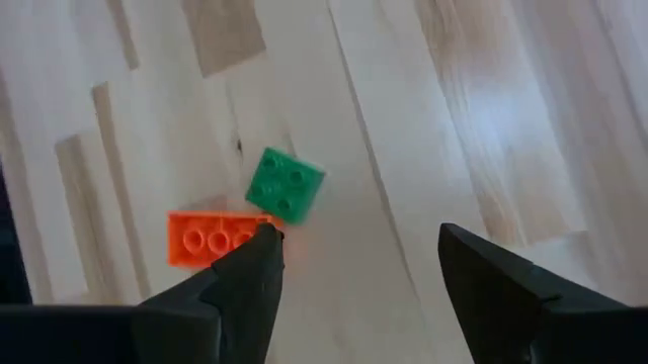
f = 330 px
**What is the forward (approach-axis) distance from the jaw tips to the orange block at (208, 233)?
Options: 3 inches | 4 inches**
3 inches

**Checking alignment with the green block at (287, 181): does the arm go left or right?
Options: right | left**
left

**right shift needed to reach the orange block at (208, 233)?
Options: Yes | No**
No

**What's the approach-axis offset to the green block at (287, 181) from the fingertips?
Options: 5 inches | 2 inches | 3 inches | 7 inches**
3 inches

